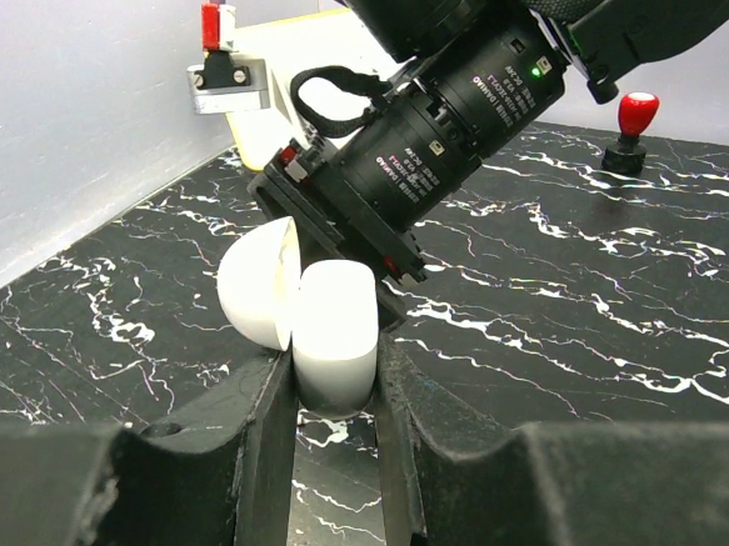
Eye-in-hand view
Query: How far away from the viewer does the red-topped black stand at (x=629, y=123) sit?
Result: 52.0 cm
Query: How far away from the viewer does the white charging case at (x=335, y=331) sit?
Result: 11.6 cm
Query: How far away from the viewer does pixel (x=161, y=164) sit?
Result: 63.1 cm
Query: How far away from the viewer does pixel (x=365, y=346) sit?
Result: 11.4 cm
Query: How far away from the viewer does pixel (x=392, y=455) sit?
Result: 8.9 cm
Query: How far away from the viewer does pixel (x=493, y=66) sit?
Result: 22.0 cm
